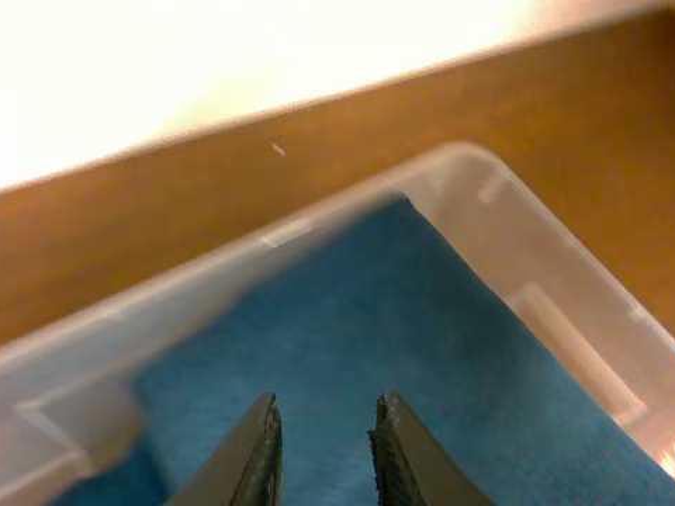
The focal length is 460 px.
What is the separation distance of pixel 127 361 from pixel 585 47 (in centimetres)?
65.5

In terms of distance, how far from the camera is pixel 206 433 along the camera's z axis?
0.658 feet

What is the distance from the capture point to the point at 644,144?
51.7 cm

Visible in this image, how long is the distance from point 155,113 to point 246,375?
0.955 ft

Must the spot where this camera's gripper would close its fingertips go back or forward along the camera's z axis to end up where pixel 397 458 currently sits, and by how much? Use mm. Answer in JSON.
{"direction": "back", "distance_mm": 24}

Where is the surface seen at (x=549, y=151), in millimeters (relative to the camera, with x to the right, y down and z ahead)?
(226, -109, 488)

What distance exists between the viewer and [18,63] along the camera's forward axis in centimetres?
31.2

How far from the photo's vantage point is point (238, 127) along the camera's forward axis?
1.468ft

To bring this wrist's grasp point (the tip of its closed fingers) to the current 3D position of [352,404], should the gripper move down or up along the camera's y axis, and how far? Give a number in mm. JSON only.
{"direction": "down", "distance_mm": 34}

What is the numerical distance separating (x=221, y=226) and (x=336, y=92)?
208mm

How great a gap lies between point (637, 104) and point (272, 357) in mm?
569

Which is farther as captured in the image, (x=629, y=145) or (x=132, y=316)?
(x=629, y=145)

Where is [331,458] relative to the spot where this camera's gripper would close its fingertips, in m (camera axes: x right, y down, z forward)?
(-0.001, 0.054, 0.099)

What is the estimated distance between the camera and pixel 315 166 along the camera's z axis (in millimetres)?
435

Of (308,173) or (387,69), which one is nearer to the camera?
(308,173)

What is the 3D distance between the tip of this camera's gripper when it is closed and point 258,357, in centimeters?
12.5

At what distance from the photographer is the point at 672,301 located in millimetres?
412

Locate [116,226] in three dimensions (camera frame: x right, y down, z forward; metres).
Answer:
(-0.183, -0.022, 0.374)

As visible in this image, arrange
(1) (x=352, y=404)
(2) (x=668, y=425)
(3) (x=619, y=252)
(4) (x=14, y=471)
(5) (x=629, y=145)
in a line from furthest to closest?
1. (5) (x=629, y=145)
2. (3) (x=619, y=252)
3. (2) (x=668, y=425)
4. (4) (x=14, y=471)
5. (1) (x=352, y=404)

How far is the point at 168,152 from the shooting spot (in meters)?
0.420

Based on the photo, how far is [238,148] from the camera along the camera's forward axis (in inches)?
17.08

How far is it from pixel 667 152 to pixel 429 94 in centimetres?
27.8

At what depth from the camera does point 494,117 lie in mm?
505

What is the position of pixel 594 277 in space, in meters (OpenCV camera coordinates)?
(0.232, 0.022, 0.413)

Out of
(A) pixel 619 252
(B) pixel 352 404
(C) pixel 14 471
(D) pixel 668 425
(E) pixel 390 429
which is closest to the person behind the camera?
(E) pixel 390 429

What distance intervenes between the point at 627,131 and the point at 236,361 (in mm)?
528

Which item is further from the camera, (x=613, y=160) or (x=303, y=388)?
(x=613, y=160)
